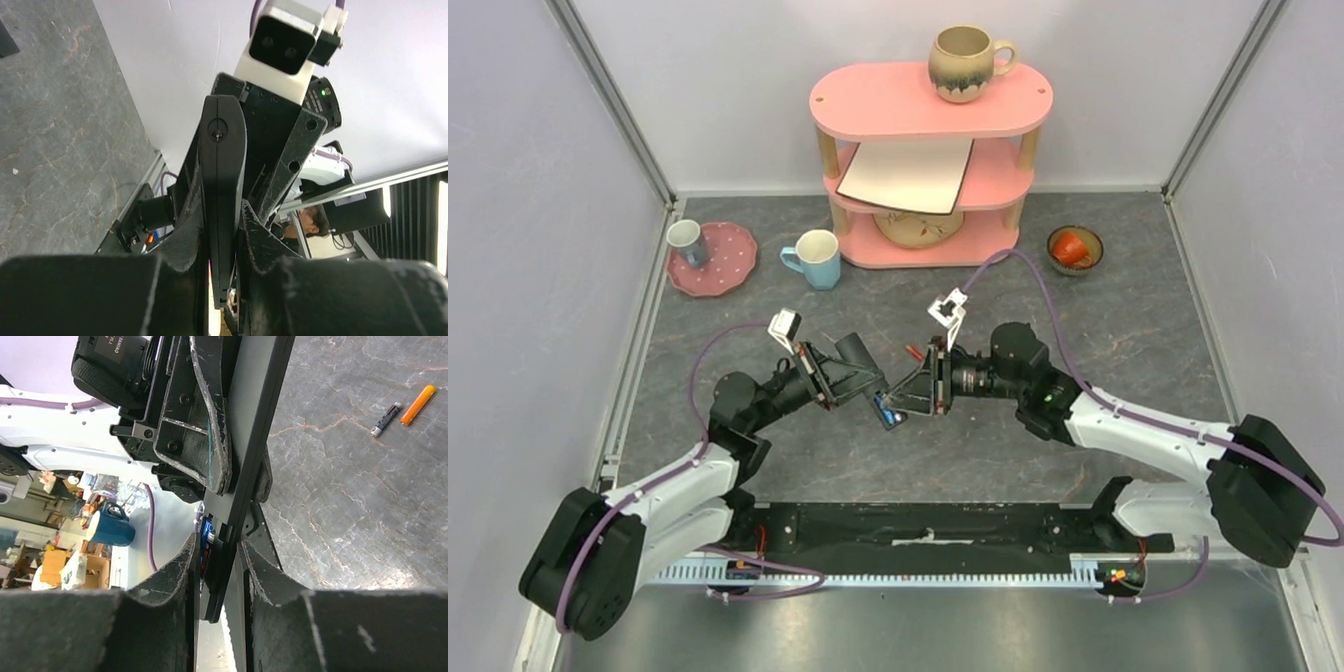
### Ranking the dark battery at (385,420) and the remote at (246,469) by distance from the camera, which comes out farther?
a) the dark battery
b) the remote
a

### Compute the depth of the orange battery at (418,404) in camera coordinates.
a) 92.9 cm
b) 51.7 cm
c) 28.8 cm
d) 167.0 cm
c

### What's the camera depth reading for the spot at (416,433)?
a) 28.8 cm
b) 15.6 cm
a

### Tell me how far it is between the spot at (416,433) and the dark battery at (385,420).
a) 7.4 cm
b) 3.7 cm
b

